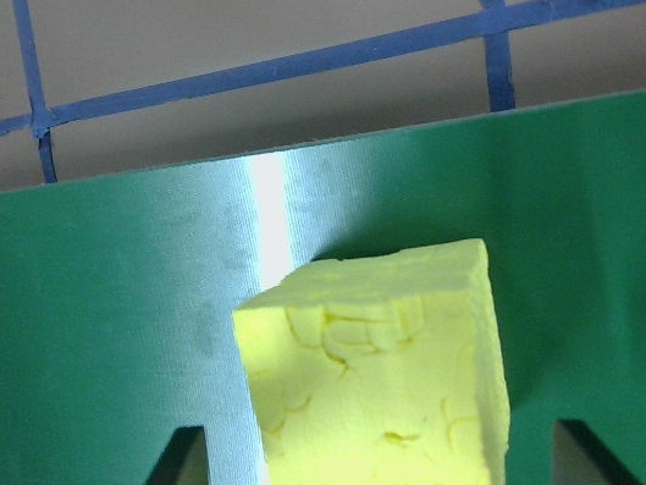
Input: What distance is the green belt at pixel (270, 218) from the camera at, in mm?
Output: 198 millimetres
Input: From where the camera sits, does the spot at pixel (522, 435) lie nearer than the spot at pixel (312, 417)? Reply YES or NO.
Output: NO
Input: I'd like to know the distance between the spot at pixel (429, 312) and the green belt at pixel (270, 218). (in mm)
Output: 86 millimetres
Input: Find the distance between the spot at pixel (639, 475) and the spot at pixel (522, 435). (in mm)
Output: 36 millimetres
